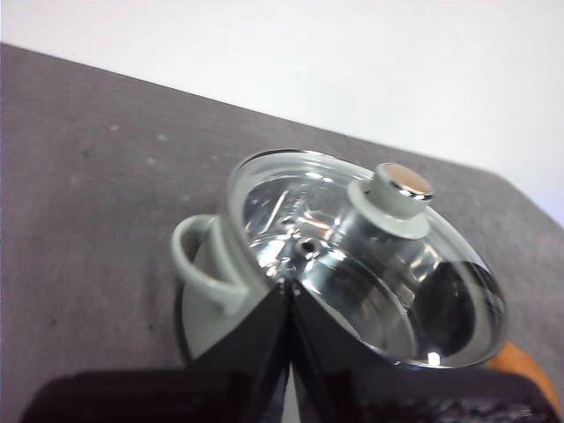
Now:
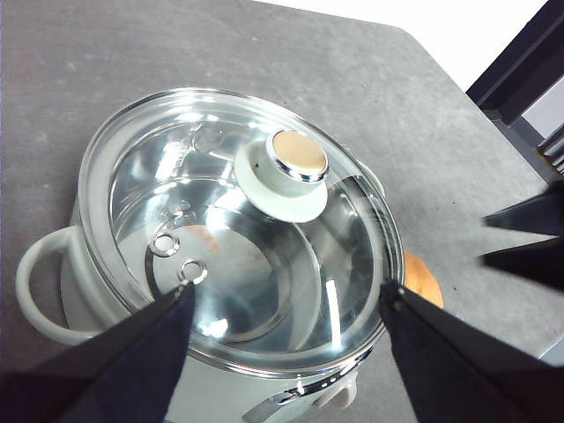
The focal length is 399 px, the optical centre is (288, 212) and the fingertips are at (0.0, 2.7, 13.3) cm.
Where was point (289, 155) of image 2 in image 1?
[399, 179]
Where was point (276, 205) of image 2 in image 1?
[383, 221]
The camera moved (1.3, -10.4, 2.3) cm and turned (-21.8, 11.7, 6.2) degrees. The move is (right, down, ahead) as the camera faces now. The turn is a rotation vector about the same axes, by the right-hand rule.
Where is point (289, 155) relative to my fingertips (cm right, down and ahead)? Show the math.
Same point in image 1: (399, 179)
Lens distortion: small
Without the rotation = (399, 179) rotated by (21.8, -11.7, -6.2) degrees = (309, 8)
Parallax in y = 8 - 155 = -147 px
Pixels from centre = 8 - 212 = -204 px
Depth = (focal length * move down - pixels from centre * move ahead) / parallax = (399 * (-10.4) - (-204) * 2.3) / (-147) = (-4149.6 - (-469.2)) / (-147) = -3680.4 / (-147) = 25.0 cm
Right of the camera = (x - centre x) * depth / focal length = (289 - 288) * 25.0 / 399 = 0.1 cm
Down from the camera = (y - centre y) * depth / focal length = (155 - 212) * 25.0 / 399 = -3.6 cm
Offset = (right, down, depth) - fingertips = (0.1, -3.6, 25.0) - (0.0, 2.7, 13.3) = (0.1, -6.3, 11.7) cm
Between the fingers? no
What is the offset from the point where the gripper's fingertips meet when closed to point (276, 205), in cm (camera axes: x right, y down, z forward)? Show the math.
Same point in image 1: (383, 221)
Lens distortion: small
Without the rotation = (383, 221) rotated by (21.8, -11.7, -6.2) degrees = (294, 58)
Parallax in y = 58 - 205 = -147 px
Pixels from centre = 58 - 212 = -154 px
Depth = (focal length * move down - pixels from centre * move ahead) / parallax = (399 * (-10.4) - (-154) * 2.3) / (-147) = (-4149.6 - (-354.2)) / (-147) = -3795.4 / (-147) = 25.8 cm
Right of the camera = (x - centre x) * depth / focal length = (276 - 288) * 25.8 / 399 = -0.8 cm
Down from the camera = (y - centre y) * depth / focal length = (205 - 212) * 25.8 / 399 = -0.5 cm
Offset = (right, down, depth) - fingertips = (-0.8, -0.5, 25.8) - (0.0, 2.7, 13.3) = (-0.8, -3.2, 12.5) cm
Between the fingers? no
